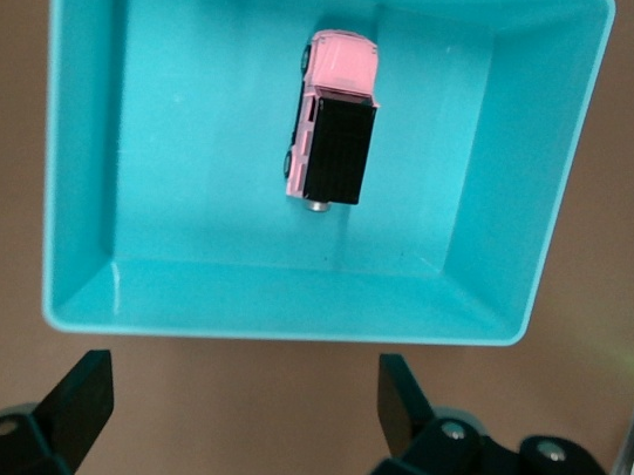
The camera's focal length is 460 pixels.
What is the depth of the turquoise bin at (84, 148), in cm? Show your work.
Real size ≈ 32.3 cm
Edges: (47, 119), (579, 136)
Apparent size = √((579 - 47)² + (136 - 119)²) = 532 px
Depth = focal length · real size / apparent size = 460 · 32.3 / 532 = 27.9 cm
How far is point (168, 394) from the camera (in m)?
0.399
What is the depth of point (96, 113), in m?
0.307
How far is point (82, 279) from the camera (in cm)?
30.8
